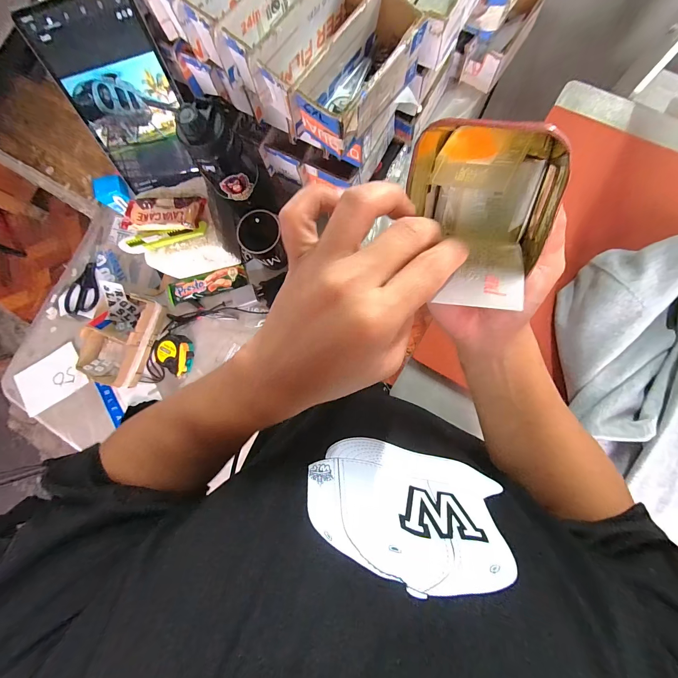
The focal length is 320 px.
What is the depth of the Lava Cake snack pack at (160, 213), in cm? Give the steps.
Opposite edges: (124, 215), (203, 212)
Physical size across the line of sight ≈ 13.7 cm
Size in the image = √((203 - 124)² + (215 - 212)²) = 79 px
Depth = focal length · physical size / size in the image = 320 · 13.7 / 79 = 55.5 cm
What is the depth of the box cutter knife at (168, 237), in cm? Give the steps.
Opposite edges: (119, 246), (206, 230)
Physical size across the line of sight ≈ 15.3 cm
Size in the image = √((206 - 119)² + (246 - 230)²) = 88 px
Depth = focal length · physical size / size in the image = 320 · 15.3 / 88 = 55.6 cm
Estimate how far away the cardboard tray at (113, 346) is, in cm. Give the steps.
Opposite edges: (134, 295), (100, 383)
Physical size across the line of sight ≈ 19.0 cm
Size in the image = √((134 - 100)² + (383 - 295)²) = 94 px
Depth = focal length · physical size / size in the image = 320 · 19.0 / 94 = 64.7 cm
